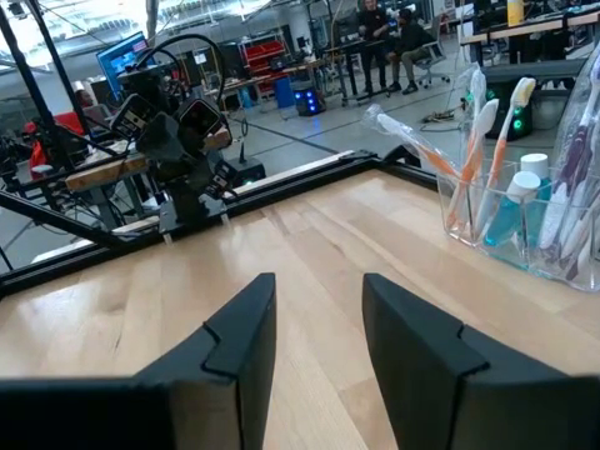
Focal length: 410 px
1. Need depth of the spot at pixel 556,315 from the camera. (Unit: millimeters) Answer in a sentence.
From the viewpoint of this photo, the spot at pixel 556,315 is 334 millimeters away.
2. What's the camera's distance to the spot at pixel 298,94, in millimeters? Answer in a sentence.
In camera coordinates, the spot at pixel 298,94 has a depth of 6084 millimeters.
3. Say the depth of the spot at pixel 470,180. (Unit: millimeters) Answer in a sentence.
The spot at pixel 470,180 is at a depth of 469 millimeters.
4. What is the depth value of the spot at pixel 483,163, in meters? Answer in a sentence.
In this image, the depth of the spot at pixel 483,163 is roughly 0.465 meters.
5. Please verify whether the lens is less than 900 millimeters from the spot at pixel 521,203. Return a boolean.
True
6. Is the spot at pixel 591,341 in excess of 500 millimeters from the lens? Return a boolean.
False
